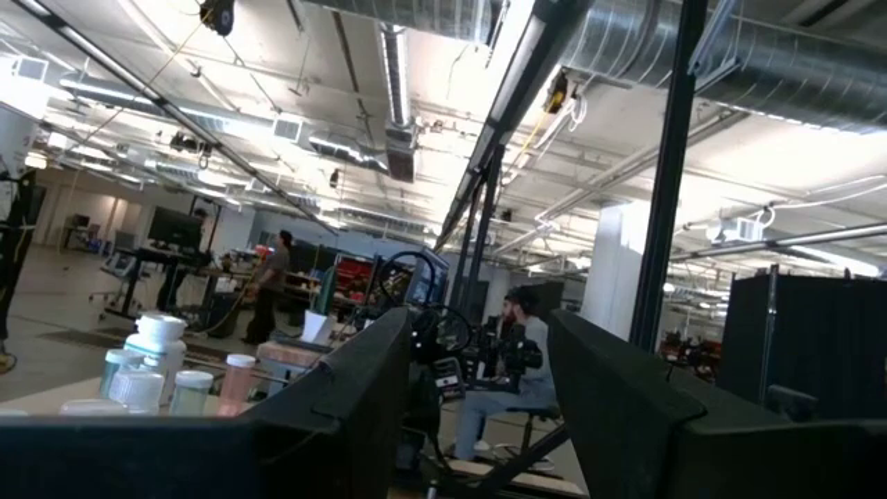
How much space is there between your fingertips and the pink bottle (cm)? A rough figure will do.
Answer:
My estimate: 41 centimetres.
